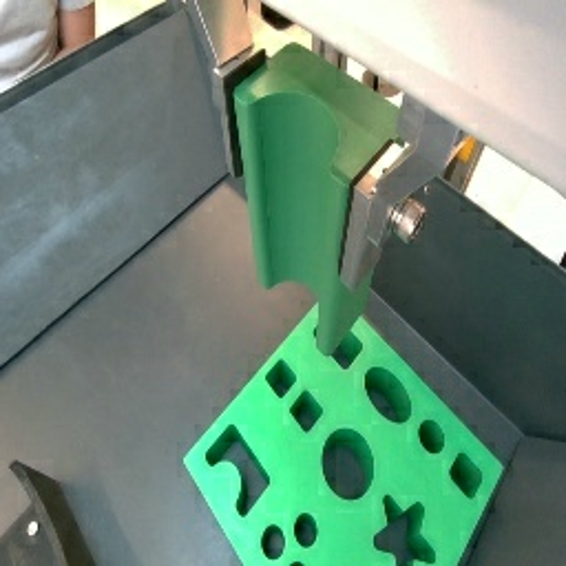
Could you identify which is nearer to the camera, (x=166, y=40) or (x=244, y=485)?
(x=244, y=485)

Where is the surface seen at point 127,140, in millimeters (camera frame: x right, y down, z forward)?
(-225, -161, 516)

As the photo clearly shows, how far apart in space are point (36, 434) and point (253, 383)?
272mm

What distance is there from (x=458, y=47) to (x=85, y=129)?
1.769 ft

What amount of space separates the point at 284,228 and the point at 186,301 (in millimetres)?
349

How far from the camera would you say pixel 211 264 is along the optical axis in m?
0.519

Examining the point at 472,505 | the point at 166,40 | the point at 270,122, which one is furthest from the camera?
the point at 166,40

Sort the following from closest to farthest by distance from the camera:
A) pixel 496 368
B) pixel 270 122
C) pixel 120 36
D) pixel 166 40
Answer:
pixel 270 122
pixel 496 368
pixel 120 36
pixel 166 40

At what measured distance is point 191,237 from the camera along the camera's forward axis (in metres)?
0.542

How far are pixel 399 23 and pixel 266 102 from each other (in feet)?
0.232

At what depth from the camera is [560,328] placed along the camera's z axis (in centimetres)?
32.5

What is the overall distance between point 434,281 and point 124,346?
1.316ft

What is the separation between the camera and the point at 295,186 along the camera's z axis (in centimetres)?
15.3

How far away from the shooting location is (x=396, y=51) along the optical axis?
0.071 m

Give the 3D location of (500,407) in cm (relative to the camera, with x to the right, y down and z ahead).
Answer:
(27.0, 11.3, 41.2)

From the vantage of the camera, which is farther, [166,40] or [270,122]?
[166,40]

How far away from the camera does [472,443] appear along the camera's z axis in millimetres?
353

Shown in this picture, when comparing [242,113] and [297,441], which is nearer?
[242,113]

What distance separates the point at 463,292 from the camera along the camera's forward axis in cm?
38.6

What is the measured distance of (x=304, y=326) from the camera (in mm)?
414

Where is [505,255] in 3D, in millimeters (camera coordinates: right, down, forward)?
(223, -20, 334)

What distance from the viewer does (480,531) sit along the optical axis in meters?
0.359

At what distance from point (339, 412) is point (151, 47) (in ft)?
1.576
